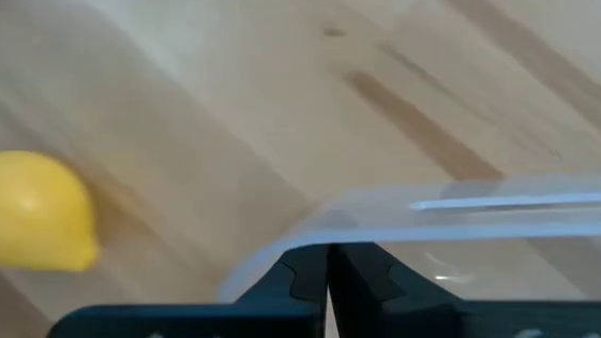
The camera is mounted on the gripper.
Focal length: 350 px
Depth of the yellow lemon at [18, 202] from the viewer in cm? 12.1 centimeters
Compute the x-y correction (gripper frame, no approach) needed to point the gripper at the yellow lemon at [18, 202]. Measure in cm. Left: 10.8 centimeters / up: 0.3 centimeters
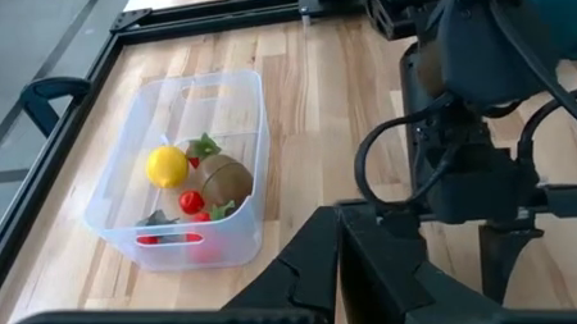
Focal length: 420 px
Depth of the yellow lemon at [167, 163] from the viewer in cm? 42.0 centimeters
